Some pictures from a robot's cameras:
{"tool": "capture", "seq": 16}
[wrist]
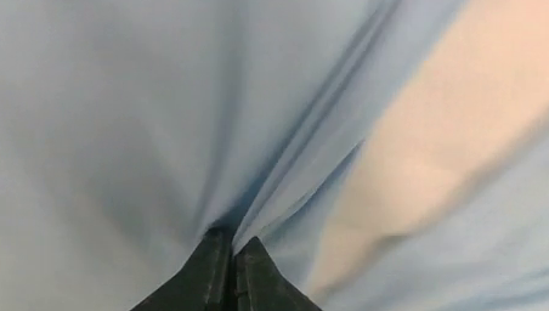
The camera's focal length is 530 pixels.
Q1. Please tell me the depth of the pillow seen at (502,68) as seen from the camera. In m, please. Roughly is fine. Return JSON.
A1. {"result_m": 0.20}

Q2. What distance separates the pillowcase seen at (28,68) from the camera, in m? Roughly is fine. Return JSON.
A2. {"result_m": 0.17}

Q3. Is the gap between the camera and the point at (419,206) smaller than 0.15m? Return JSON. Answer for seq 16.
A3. {"result": false}

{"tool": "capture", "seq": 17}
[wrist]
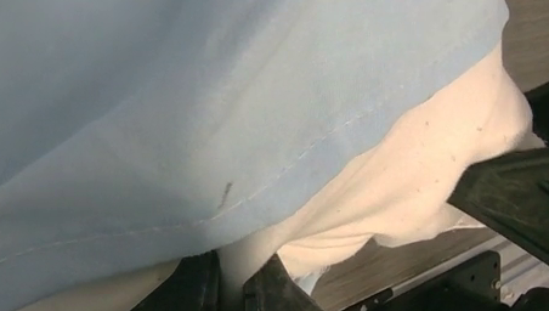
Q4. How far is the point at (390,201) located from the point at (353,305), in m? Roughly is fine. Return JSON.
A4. {"result_m": 0.32}

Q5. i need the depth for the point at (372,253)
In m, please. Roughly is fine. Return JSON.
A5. {"result_m": 0.47}

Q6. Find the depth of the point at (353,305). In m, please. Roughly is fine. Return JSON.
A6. {"result_m": 0.47}

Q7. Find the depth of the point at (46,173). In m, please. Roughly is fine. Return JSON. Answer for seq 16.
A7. {"result_m": 0.19}

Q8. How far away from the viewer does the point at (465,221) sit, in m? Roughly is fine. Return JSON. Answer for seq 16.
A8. {"result_m": 0.21}

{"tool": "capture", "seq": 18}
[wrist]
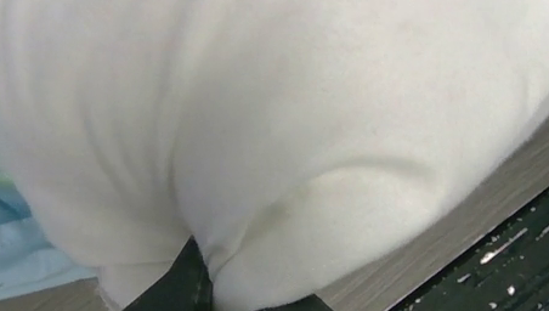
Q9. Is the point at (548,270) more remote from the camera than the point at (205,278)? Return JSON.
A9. {"result": true}

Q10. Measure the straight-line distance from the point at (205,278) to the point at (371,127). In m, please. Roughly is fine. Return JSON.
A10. {"result_m": 0.05}

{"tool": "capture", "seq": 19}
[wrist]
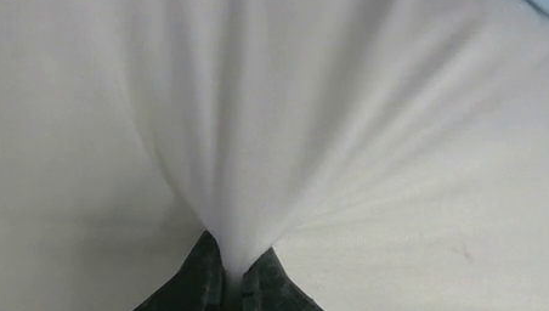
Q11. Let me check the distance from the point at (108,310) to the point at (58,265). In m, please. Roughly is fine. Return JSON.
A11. {"result_m": 0.02}

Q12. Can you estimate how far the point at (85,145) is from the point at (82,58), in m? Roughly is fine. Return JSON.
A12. {"result_m": 0.03}

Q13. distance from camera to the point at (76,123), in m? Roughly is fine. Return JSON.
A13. {"result_m": 0.17}

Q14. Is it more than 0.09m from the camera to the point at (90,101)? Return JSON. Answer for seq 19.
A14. {"result": true}

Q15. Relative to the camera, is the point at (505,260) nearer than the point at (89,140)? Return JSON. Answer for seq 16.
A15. {"result": false}

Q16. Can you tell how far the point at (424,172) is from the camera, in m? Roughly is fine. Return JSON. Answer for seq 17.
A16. {"result_m": 0.18}

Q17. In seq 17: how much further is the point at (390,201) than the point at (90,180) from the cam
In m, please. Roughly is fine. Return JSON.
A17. {"result_m": 0.06}

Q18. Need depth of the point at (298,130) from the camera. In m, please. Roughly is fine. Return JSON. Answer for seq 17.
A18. {"result_m": 0.13}

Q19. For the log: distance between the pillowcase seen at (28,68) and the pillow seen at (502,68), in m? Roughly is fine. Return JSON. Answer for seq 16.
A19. {"result_m": 0.17}

